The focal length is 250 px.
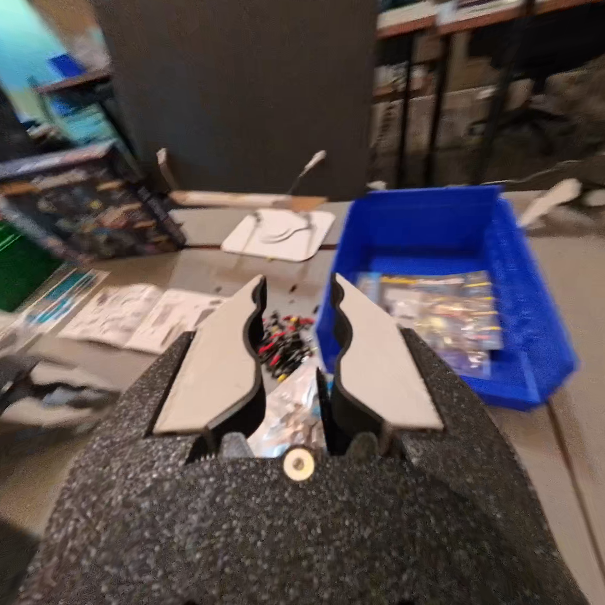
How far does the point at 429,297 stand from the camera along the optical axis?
37.4 cm

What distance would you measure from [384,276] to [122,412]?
1.325ft

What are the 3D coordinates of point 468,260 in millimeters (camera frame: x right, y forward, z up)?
(270, 412, 68)

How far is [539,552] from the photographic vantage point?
0.043m

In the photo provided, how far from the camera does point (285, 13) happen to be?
284 millimetres

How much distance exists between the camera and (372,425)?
6.6cm

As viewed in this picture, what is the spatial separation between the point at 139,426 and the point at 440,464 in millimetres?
71

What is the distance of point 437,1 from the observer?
129.3 centimetres

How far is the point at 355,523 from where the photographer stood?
44 millimetres

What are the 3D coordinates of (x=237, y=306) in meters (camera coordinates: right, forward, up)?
(-0.027, 0.105, -0.002)

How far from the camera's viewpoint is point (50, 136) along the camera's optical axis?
268.0 centimetres

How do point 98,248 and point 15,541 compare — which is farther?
point 98,248

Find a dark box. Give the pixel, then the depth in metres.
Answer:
(82, 213), 0.513 metres

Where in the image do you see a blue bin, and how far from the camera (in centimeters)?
(537, 327), 24.1 centimeters

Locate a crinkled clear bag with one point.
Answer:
(291, 416)

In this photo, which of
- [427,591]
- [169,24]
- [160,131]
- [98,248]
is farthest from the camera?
[98,248]

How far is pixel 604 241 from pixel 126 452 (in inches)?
24.22

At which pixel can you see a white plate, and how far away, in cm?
[278,234], 55.3 cm

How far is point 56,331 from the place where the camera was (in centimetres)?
50.0

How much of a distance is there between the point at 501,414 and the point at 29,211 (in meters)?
0.858

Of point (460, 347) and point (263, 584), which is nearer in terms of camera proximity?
point (263, 584)
